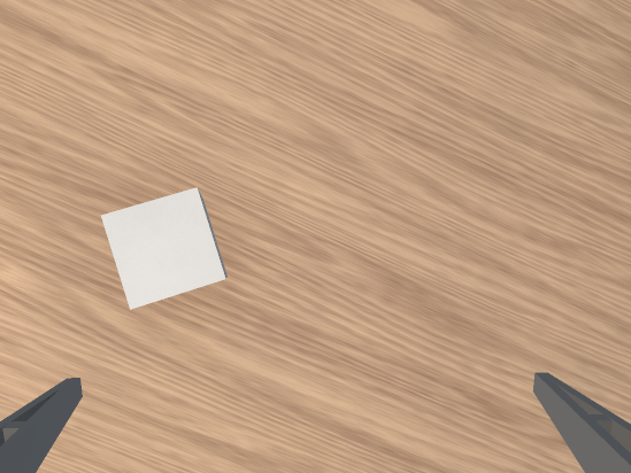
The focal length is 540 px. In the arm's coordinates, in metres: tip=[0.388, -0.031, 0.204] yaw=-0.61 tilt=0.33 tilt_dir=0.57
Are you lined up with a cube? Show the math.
Cube: pixel (163, 247)
Where the gripper would land: (272, 322)
Offset right in the image ≈ -0.047 m
Offset up in the image ≈ 0.036 m
Image right, in the arm's axes = (cos(yaw), sin(yaw)) = (cos(-0.61), sin(-0.61)) = (0.820, -0.573)
Image up, in the arm's axes = (-sin(yaw), cos(yaw)) = (0.573, 0.820)
Move = offset right × image right + offset up × image up = -0.047 × (0.820, -0.573) + 0.036 × (0.573, 0.820) = (-0.018, 0.056) m
Goal = tip + move = (0.388, -0.031) + (-0.018, 0.056) = (0.370, 0.025) m
Distance to move = √((-0.018)² + 0.056²) = 0.059 m
Lined up (within 0.02 m)? 0.059 ≥ 0.02, so no
